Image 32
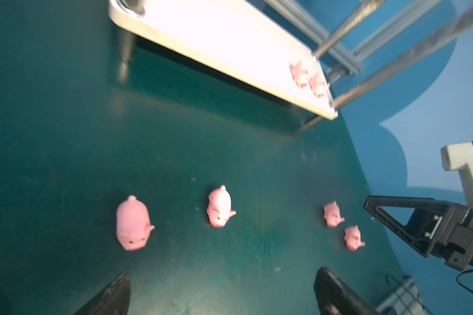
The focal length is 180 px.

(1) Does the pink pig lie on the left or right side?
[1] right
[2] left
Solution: [2] left
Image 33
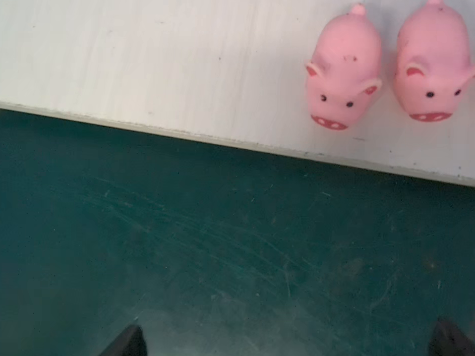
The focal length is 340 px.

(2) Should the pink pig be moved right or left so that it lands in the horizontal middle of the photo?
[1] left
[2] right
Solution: [1] left
